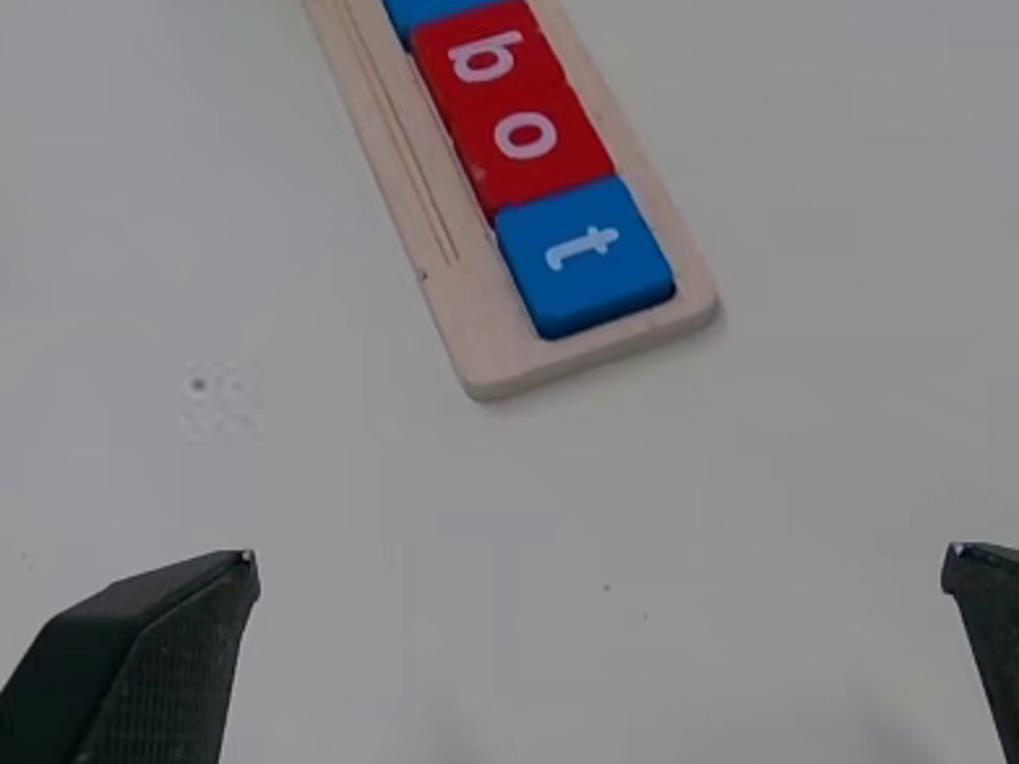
1. Jaw opening for the red block @ (527, 149) (cm)?
3.0 centimeters.
2. For a two-finger grasp, how wide is the blue block @ (585, 259) (cm)?
3.0 centimeters.
